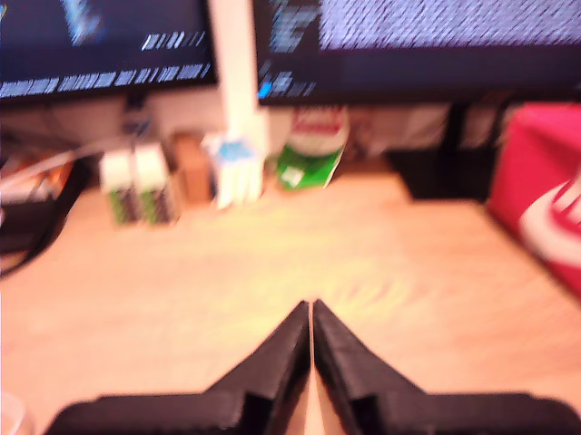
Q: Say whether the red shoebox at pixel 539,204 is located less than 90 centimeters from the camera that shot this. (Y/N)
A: Y
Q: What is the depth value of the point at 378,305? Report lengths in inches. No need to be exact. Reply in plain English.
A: The z-distance from the camera to the point at 378,305 is 13 inches.
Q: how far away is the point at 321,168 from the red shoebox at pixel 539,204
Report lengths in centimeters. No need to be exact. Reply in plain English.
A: The straight-line distance between the red shoebox at pixel 539,204 and the point at 321,168 is 27 centimeters.
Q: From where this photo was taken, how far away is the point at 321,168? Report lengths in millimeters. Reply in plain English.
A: The point at 321,168 sits 561 millimeters from the camera.
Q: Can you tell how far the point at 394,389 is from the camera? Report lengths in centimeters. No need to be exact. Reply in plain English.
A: From the lens, the point at 394,389 is about 8 centimeters away.
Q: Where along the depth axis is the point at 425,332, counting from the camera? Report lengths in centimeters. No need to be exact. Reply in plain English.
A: From the viewpoint of this photo, the point at 425,332 is 31 centimeters away.
